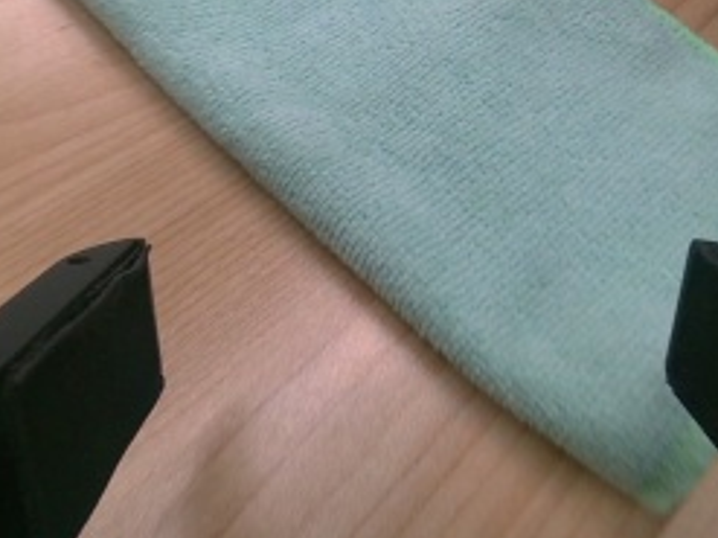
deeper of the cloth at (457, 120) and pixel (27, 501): the cloth at (457, 120)
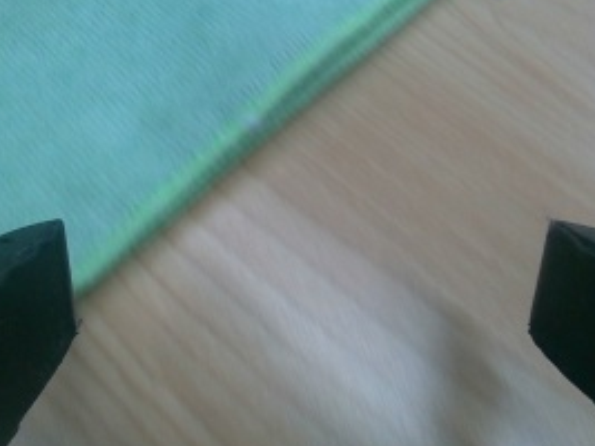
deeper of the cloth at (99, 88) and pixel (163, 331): the cloth at (99, 88)
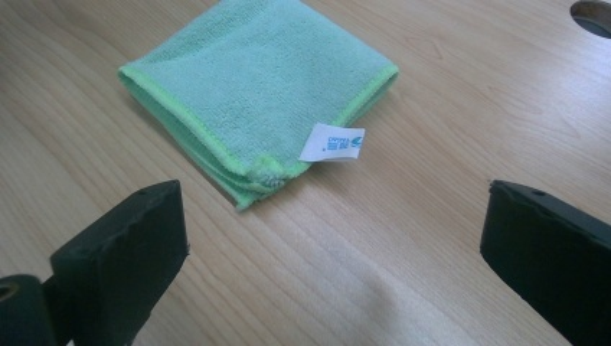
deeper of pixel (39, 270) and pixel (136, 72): pixel (136, 72)
